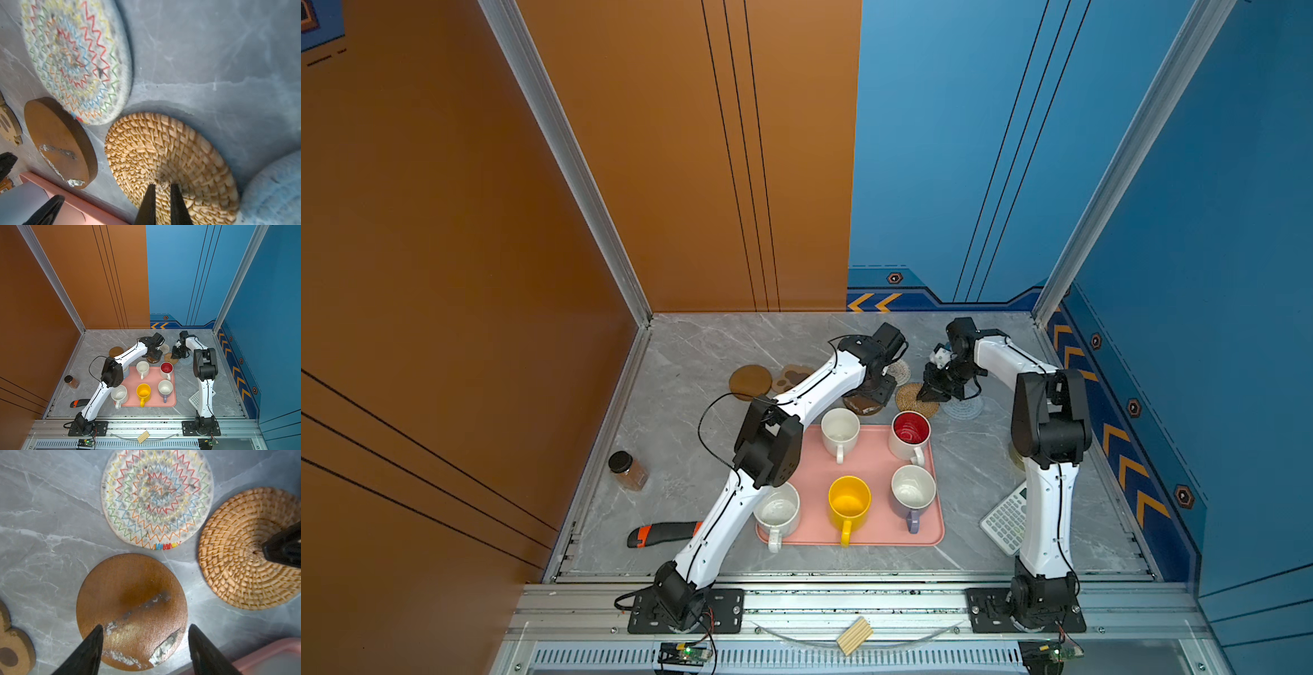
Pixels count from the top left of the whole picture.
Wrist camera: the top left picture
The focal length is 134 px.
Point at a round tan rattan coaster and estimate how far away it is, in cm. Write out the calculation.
Position in the image: (154, 143)
Edge pixels: (112, 125), (232, 223)
Size in the image = √((232 - 112)² + (223 - 125)²) = 155 px
Actual size ≈ 10.0 cm
Distance from the camera = focal length · actual size / size in the image = 134 · 10.0 / 155 = 8.6 cm
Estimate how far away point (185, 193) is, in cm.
9.0
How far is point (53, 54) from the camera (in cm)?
10.1
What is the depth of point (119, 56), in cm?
7.4
